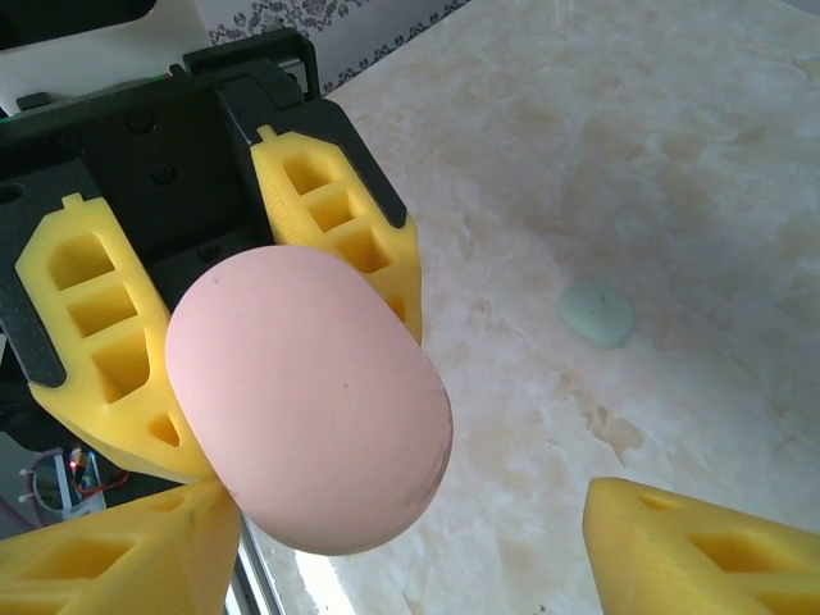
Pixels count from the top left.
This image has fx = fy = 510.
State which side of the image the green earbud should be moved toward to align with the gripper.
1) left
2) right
1
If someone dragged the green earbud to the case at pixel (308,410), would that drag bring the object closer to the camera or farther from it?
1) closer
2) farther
1
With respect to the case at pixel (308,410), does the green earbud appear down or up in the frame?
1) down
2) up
2
